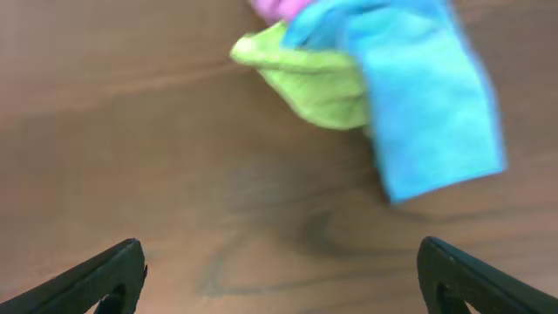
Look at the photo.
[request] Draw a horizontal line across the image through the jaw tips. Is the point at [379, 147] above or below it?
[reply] above
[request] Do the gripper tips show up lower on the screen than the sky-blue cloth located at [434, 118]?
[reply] yes
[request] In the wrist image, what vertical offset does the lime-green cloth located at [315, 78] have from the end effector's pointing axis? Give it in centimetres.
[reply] up: 2.6
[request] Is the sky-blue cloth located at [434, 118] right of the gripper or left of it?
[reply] right
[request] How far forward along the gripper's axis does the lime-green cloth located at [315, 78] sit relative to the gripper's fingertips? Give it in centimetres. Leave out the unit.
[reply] 20.8
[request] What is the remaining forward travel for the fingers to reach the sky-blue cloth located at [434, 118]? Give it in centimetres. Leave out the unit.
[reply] 16.6
